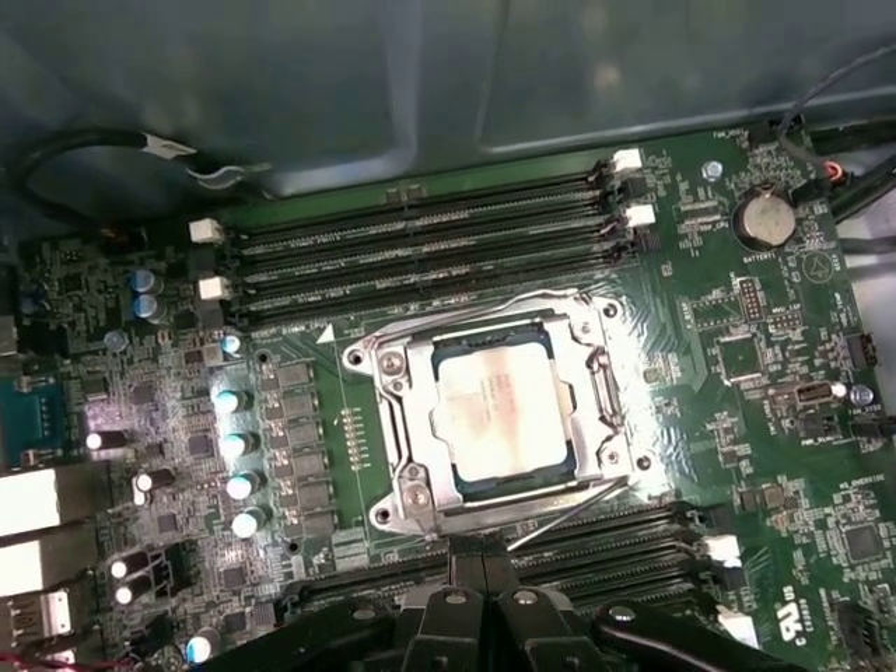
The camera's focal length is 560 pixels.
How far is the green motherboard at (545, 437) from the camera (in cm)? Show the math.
Physical size ≈ 27.3 cm
Endpoints: (120, 500), (875, 389)
Apparent size = √((875 - 120)² + (500 - 389)²) = 763 px
Depth = focal length × physical size / apparent size = 560 × 27.3 / 763 = 20.0 cm
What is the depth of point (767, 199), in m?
0.207
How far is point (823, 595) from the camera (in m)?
0.197
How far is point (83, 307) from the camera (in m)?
0.196
